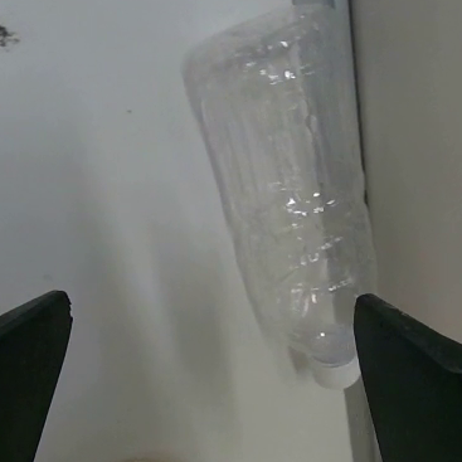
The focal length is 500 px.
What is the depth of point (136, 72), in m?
0.22
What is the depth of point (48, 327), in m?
0.13
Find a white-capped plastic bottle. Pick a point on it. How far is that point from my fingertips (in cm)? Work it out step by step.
Where the fingertips would meet: at (209, 303), depth: about 14.9 cm
White-capped plastic bottle: at (270, 82), depth: about 25.7 cm
Ahead = object depth - fingertip depth = 25.7 - 14.9 = 10.8 cm
Right of the fingertips: about 2.7 cm
Down from the fingertips: about -10.1 cm
Distance = sqrt(ahead^2 + right^2 + down^2) = sqrt(10.8^2 + 2.7^2 + (-10.1)^2) = 15.0 cm
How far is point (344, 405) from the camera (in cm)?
37.2
